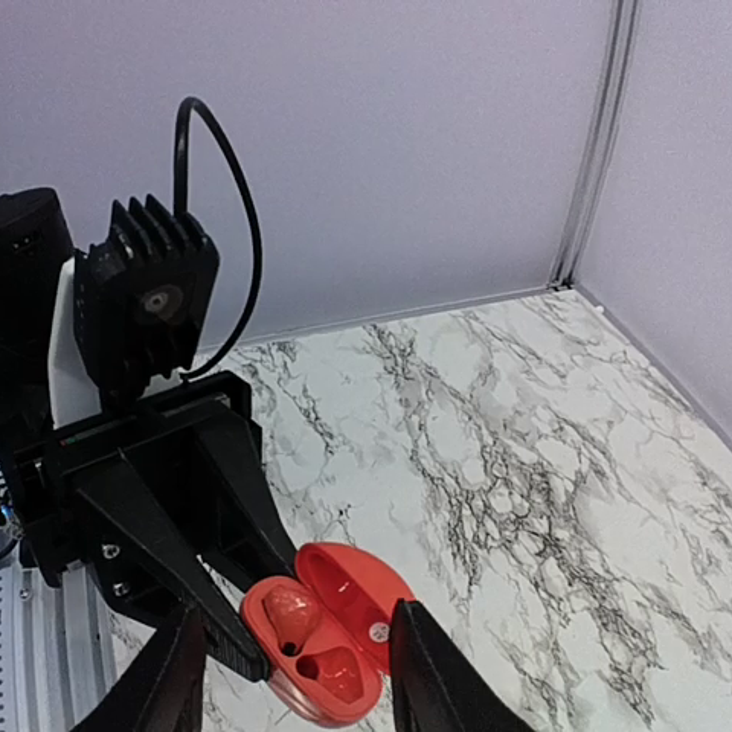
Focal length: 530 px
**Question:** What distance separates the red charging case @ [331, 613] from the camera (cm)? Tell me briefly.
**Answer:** 13.7 cm or so.

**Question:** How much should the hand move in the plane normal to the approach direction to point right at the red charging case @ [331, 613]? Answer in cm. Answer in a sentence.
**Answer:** Move the gripper 1.0 cm right and 3.6 cm down.

